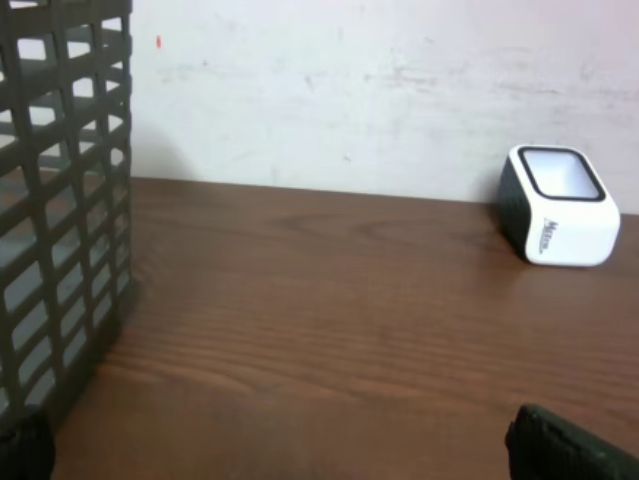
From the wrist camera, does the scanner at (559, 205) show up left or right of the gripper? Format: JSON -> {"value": "right"}
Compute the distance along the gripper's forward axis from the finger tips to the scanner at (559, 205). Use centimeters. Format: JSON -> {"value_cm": 35.2}
